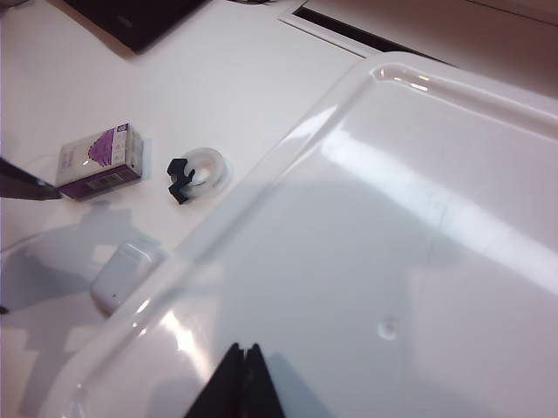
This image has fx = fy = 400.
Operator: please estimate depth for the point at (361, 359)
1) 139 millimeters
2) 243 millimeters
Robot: 2) 243 millimeters
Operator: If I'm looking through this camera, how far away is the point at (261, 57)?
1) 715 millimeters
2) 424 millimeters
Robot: 2) 424 millimeters
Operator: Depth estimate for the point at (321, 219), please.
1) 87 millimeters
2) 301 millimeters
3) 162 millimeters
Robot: 2) 301 millimeters
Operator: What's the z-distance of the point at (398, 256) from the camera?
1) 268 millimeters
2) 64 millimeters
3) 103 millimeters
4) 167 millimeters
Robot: 1) 268 millimeters
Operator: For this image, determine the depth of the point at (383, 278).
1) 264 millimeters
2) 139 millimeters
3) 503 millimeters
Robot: 1) 264 millimeters
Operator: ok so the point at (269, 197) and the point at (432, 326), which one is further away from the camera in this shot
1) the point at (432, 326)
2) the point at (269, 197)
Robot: 2) the point at (269, 197)
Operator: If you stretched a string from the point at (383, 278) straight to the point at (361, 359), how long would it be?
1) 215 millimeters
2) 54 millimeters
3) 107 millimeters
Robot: 2) 54 millimeters
